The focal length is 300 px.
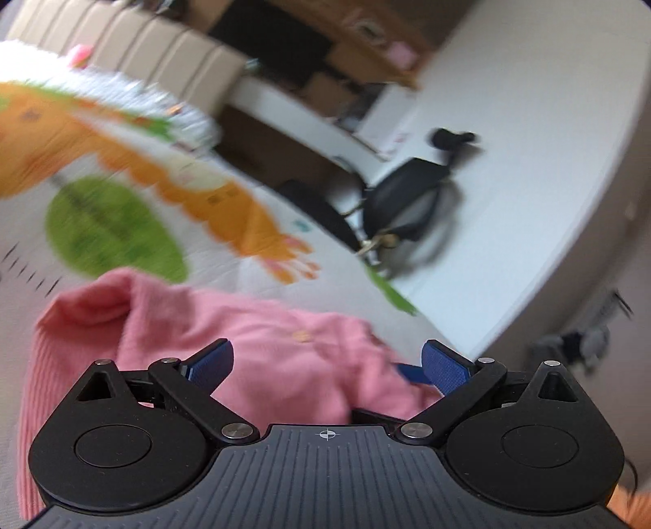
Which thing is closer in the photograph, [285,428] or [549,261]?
[285,428]

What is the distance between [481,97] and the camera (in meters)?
1.175

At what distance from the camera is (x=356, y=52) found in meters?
1.662

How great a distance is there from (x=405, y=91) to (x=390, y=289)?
5.035 feet

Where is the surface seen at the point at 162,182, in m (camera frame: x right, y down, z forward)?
(-0.207, -0.108, 0.335)

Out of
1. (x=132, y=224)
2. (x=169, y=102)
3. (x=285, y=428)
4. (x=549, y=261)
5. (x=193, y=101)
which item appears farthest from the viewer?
(x=193, y=101)

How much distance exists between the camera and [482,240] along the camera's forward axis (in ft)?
3.304

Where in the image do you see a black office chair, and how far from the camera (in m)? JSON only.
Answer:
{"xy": [406, 204], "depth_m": 1.111}

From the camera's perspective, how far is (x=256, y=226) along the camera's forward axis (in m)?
0.466

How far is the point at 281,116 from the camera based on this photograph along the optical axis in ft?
4.500

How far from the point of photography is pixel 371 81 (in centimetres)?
181.3

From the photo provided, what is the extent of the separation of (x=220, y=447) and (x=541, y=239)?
104.3 cm

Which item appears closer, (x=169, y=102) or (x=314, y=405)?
(x=314, y=405)

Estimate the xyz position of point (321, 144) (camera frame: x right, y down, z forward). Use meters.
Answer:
(-0.026, -0.646, 1.504)

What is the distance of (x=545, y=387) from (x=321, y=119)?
62.62 inches

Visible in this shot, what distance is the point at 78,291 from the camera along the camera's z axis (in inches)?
5.56

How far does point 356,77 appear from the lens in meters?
1.763

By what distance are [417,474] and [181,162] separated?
47.5cm
